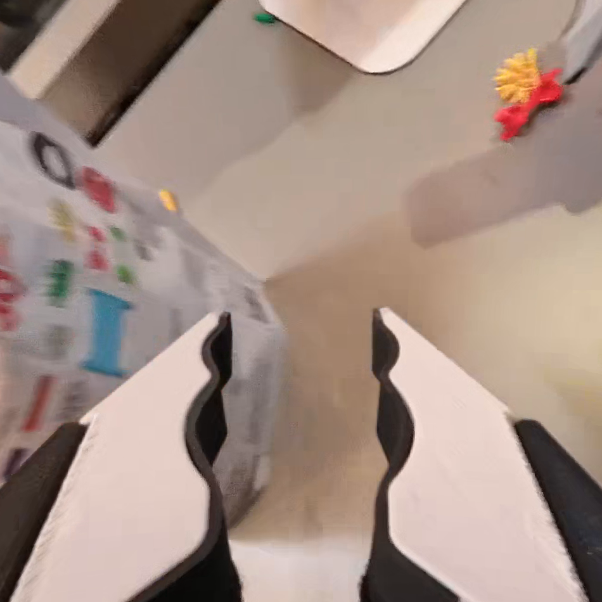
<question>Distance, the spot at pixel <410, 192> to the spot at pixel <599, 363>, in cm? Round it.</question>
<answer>~16cm</answer>
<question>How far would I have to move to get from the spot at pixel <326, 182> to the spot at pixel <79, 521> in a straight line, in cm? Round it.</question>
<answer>Close to 34cm.</answer>
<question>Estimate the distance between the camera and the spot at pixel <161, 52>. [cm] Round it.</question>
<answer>The camera is 50cm from the spot at pixel <161, 52>.</answer>
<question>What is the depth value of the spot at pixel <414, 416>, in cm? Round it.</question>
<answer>Close to 9cm.</answer>
